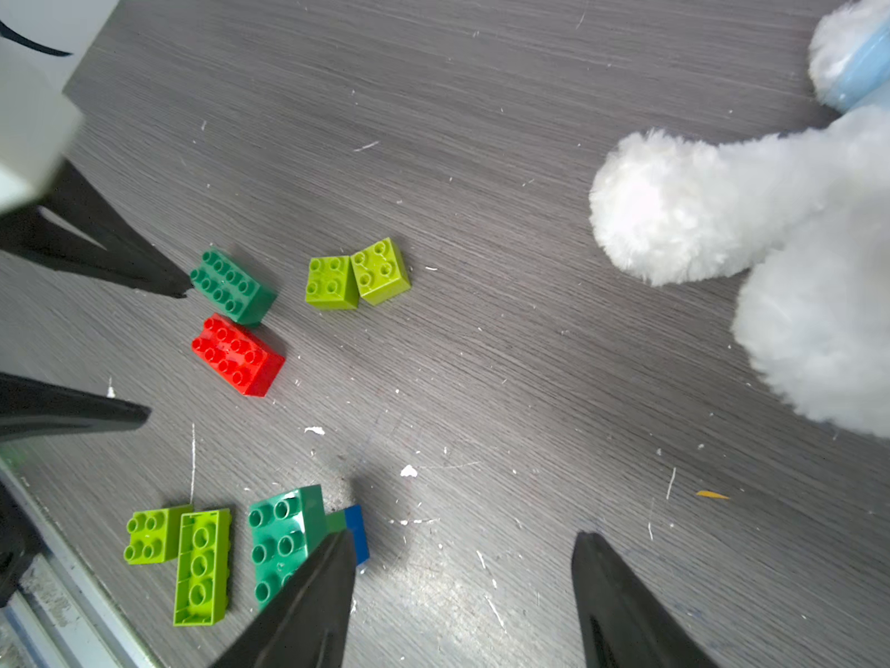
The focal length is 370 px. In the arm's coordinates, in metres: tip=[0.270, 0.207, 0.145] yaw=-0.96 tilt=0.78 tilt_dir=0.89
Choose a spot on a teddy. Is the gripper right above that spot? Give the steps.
Teddy: pixel (869, 214)
Spot straight below the gripper: (533, 494)
Error right in the picture ≈ 0.109 m
Error up in the picture ≈ 0.081 m
Picture right, in the arm's axes = (cos(yaw), sin(yaw)) = (cos(-0.96), sin(-0.96)) = (0.574, -0.819)
Picture up, in the arm's axes = (-sin(yaw), cos(yaw)) = (0.819, 0.574)
Move = error right * picture right + error up * picture up = 0.109 * (0.574, -0.819) + 0.081 * (0.819, 0.574) = (0.129, -0.043) m
Target = tip + move = (0.270, 0.207) + (0.129, -0.043) = (0.399, 0.164) m
Length of the move = sqrt(0.129^2 + (-0.043)^2) = 0.136 m
Lined up (within 0.02 m)? 0.136 >= 0.02, so no
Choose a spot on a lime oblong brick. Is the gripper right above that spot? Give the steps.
Lime oblong brick: pixel (380, 270)
Spot straight below the gripper: (533, 494)
Error right in the picture ≈ -0.094 m
Error up in the picture ≈ 0.132 m
Picture right, in the arm's axes = (cos(yaw), sin(yaw)) = (cos(-0.96), sin(-0.96)) = (0.574, -0.819)
Picture up, in the arm's axes = (-sin(yaw), cos(yaw)) = (0.819, 0.574)
Move = error right * picture right + error up * picture up = -0.094 * (0.574, -0.819) + 0.132 * (0.819, 0.574) = (0.054, 0.153) m
Target = tip + move = (0.270, 0.207) + (0.054, 0.153) = (0.324, 0.360) m
Length of the move = sqrt(0.054^2 + 0.153^2) = 0.162 m
Lined up (within 0.02 m)? 0.162 >= 0.02, so no
